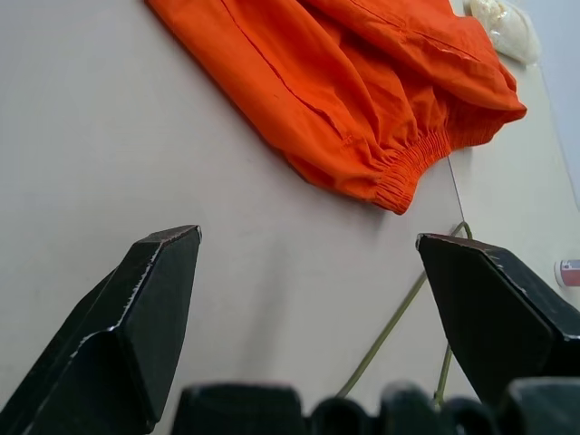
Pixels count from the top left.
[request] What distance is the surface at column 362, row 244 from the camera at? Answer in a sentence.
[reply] The surface at column 362, row 244 sits 22.4 centimetres from the camera.
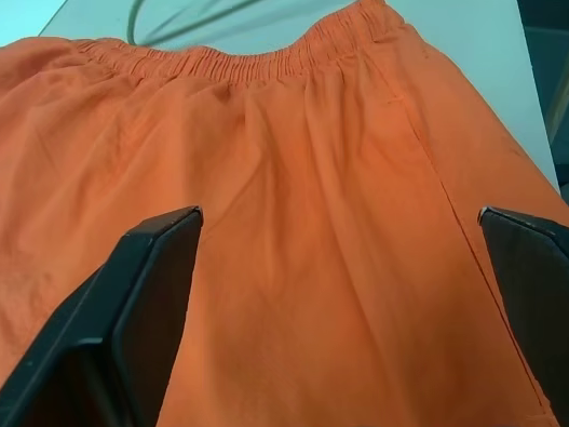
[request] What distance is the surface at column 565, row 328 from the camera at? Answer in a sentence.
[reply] The surface at column 565, row 328 sits 7.1 centimetres from the camera.
